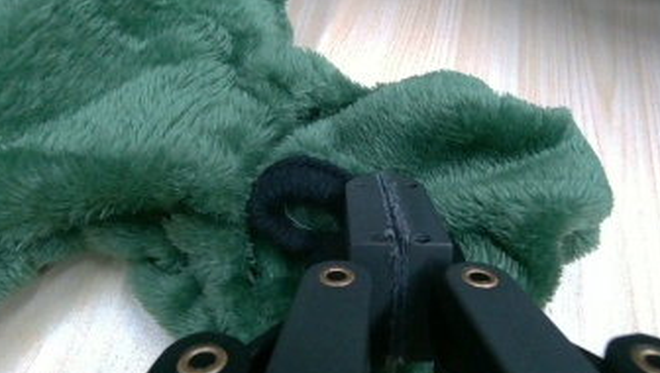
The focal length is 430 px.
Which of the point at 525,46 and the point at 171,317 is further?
the point at 525,46

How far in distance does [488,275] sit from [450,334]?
0.038ft

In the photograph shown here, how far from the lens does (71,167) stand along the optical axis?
96 mm

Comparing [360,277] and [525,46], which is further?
[525,46]

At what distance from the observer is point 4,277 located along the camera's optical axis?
0.324 feet

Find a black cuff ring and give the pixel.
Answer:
(287,201)

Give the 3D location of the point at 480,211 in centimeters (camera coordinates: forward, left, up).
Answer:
(9.6, -3.4, -0.6)

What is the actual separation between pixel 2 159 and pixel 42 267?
3.1 cm

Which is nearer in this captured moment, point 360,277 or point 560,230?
point 360,277

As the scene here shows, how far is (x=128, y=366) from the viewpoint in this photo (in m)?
0.112

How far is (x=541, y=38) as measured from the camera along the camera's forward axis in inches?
7.74

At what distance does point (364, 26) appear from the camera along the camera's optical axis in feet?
0.618

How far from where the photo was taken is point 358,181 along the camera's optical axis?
0.328ft

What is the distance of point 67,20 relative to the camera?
104 mm

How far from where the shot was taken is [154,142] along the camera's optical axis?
0.100 meters

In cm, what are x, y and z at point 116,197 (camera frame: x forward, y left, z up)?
(10.0, 4.9, -0.2)

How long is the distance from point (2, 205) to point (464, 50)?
17.3 cm

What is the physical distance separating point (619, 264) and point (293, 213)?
0.370ft
